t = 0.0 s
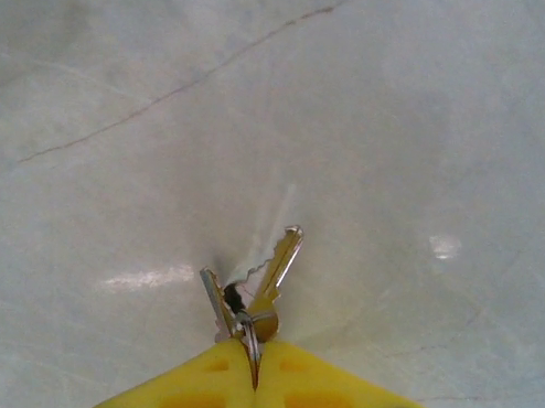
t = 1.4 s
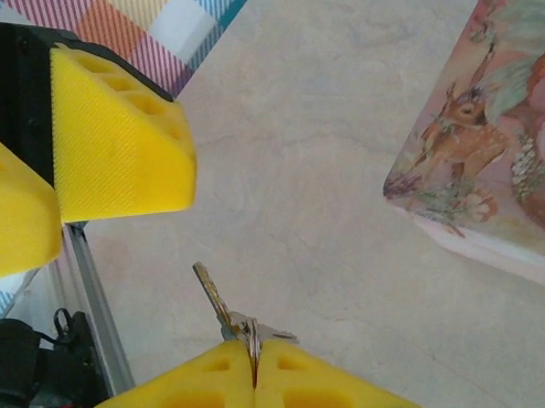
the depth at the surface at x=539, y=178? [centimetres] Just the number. 21.9
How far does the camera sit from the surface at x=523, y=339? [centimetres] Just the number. 27.0
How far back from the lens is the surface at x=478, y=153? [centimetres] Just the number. 24.2
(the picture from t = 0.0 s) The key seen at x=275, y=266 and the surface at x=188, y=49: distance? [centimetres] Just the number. 4.4
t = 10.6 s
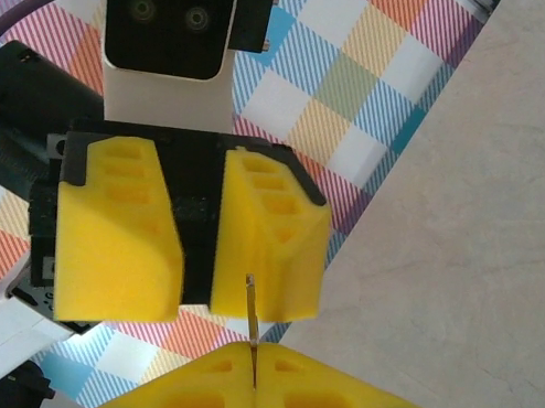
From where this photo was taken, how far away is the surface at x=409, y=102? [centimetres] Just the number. 77.0
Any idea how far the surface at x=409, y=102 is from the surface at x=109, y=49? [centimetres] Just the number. 69.9
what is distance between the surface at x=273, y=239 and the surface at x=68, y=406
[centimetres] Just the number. 42.6
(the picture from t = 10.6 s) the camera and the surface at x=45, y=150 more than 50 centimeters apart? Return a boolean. false
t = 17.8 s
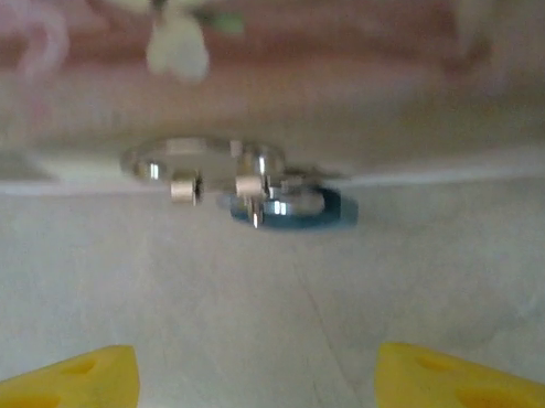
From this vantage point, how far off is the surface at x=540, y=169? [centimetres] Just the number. 11.3
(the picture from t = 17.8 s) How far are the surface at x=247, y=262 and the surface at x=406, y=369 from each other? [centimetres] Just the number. 6.7
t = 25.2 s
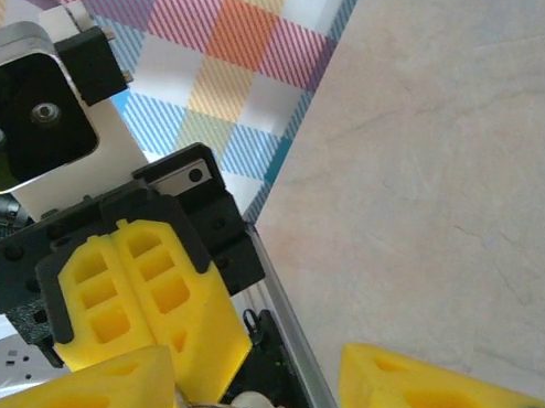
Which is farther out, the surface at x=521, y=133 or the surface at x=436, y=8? surface at x=436, y=8
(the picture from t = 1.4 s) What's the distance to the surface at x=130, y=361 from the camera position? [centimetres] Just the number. 49.1
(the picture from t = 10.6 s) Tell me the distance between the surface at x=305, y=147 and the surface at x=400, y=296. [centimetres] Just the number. 30.1
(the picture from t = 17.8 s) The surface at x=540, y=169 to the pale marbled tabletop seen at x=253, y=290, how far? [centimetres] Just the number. 8.5
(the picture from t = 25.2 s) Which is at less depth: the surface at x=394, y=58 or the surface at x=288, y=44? surface at x=394, y=58
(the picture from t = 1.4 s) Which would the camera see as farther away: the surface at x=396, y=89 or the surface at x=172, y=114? surface at x=396, y=89
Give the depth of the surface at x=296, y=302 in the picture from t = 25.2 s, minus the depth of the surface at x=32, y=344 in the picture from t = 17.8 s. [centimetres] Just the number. 41.4
